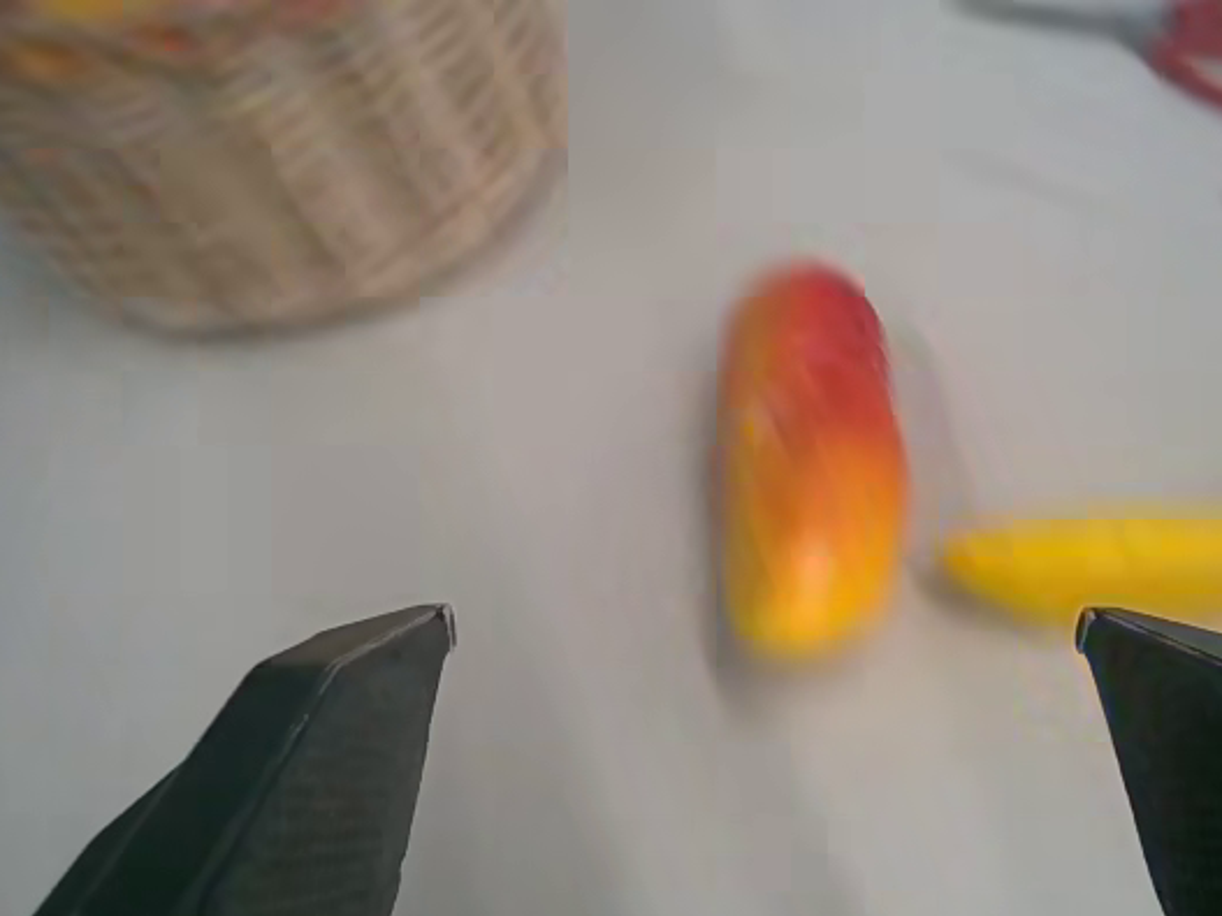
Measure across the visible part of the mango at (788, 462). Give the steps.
True span ~ 4.7 cm
Edge pixels: (715, 466), (905, 458)
Apparent span = sqrt((905 - 715)**2 + (466 - 458)**2) = 190 px
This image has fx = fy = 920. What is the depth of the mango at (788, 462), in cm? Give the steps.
Distance from the camera = focal length * true span / apparent span = 920 * 4.7 / 190 = 22.8 cm
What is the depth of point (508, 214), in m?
0.331
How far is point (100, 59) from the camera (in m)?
0.215
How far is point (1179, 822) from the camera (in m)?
0.082
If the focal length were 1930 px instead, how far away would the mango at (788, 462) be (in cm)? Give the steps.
Distance from the camera = focal length * true span / apparent span = 1930 * 4.7 / 190 = 47.7 cm
